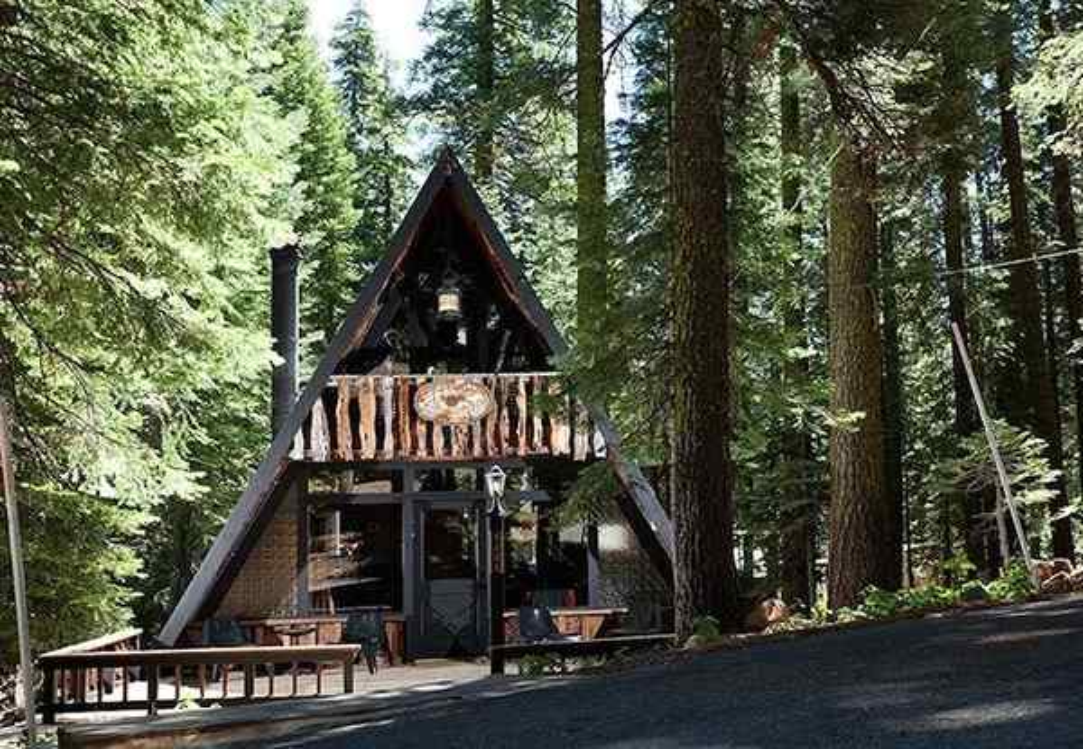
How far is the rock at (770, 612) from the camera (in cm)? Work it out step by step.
Endpoints: (745, 627), (789, 606)
Physical span ≈ 36.9 cm
Span in the image = √((789 - 745)² + (627 - 606)²) = 49 px
Focal length ≈ 1100 px
Distance = focal length × physical span / span in the image = 1100 × 36.9 / 49 = 828.4 cm
